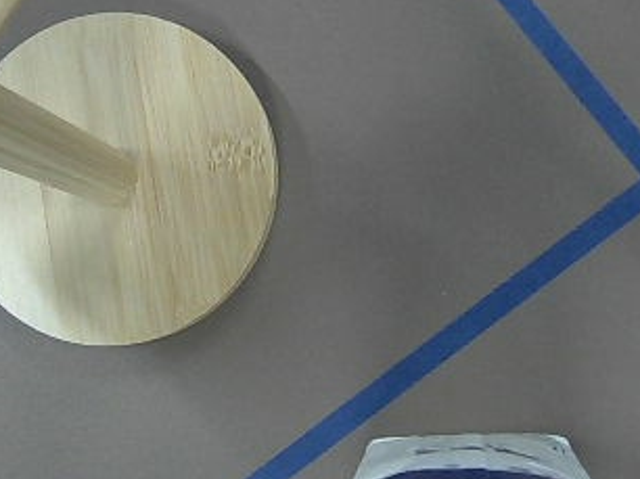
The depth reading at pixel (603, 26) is 361 millimeters.
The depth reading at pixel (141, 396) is 372 millimeters.
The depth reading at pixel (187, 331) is 372 millimeters.
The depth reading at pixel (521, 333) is 355 millimeters.
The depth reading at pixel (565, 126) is 360 millimeters.
